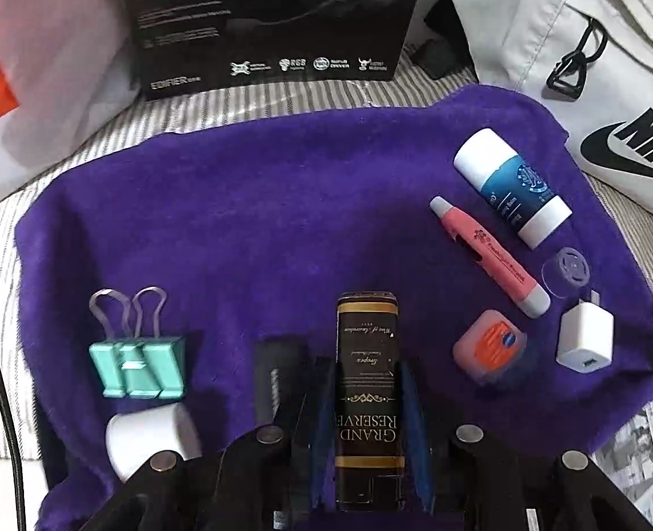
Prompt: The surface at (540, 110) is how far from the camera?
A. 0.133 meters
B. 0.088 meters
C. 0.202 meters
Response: C

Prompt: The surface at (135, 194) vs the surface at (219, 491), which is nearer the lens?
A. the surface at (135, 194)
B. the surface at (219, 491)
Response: B

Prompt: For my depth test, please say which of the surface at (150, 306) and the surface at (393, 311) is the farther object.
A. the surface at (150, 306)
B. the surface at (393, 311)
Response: A

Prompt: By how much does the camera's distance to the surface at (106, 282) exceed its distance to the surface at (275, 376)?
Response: 0.022 meters.

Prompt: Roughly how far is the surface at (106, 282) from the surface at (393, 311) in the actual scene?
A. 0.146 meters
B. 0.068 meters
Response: A

